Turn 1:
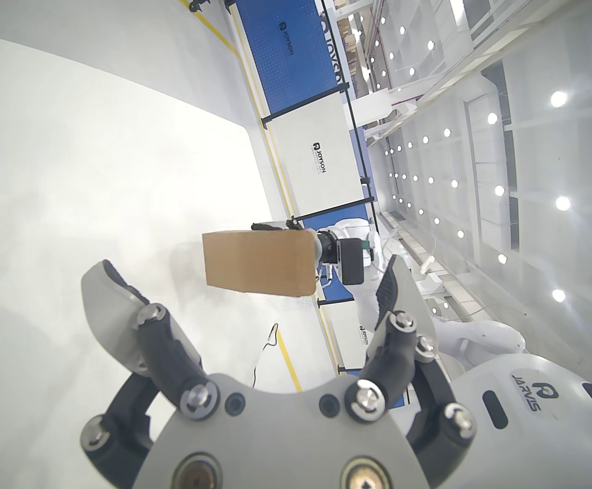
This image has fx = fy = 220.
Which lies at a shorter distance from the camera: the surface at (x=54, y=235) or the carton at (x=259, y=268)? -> surface at (x=54, y=235)
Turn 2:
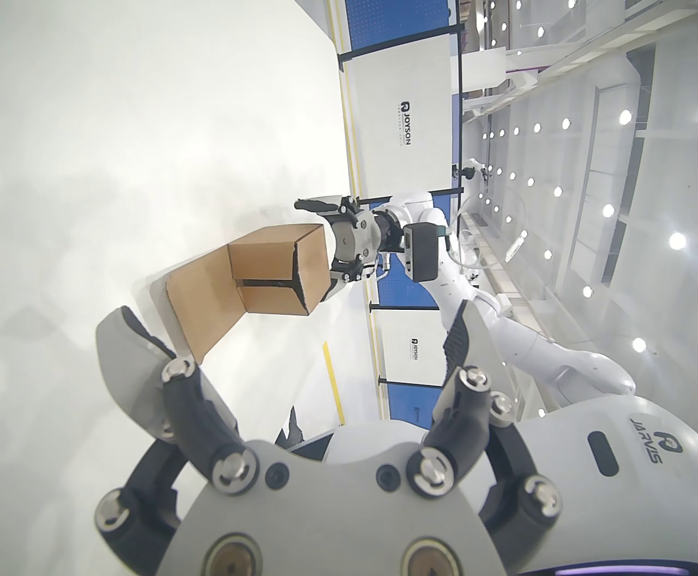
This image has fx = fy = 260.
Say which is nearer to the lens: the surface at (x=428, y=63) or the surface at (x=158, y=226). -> surface at (x=158, y=226)
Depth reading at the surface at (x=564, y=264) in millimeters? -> 5068
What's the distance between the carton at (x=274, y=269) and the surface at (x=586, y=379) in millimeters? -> 635
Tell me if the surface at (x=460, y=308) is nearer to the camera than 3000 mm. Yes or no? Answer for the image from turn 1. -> no
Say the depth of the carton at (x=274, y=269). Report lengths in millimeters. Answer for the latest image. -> 252
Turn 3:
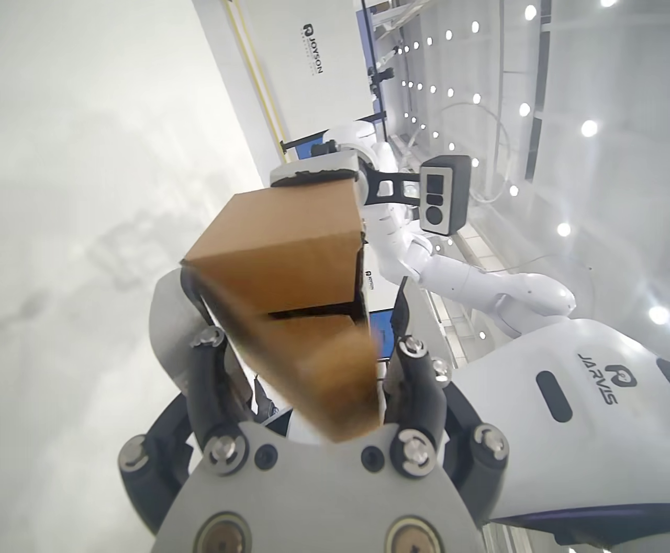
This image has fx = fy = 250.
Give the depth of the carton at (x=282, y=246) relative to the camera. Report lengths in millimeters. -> 99
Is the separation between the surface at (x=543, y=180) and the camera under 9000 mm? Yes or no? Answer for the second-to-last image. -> yes
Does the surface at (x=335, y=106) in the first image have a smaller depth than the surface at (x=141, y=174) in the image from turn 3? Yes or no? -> no
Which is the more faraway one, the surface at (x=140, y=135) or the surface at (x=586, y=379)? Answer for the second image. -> surface at (x=586, y=379)
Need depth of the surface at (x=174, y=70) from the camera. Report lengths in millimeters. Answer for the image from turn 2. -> 194
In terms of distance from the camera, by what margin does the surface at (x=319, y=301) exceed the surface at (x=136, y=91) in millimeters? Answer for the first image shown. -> 3239
